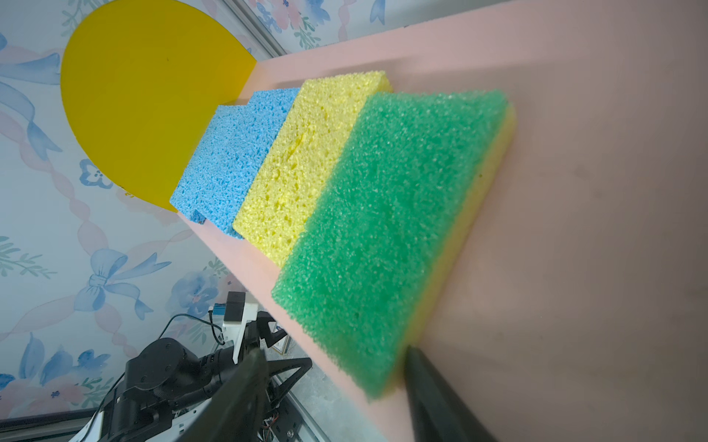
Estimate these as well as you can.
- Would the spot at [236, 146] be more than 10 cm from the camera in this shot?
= Yes
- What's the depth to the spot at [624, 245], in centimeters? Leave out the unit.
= 7.6
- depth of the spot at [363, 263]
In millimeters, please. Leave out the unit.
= 103
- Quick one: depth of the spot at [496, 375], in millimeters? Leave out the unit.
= 84
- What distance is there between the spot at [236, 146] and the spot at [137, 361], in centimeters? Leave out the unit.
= 29.1
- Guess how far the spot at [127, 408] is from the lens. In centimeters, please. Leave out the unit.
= 32.8
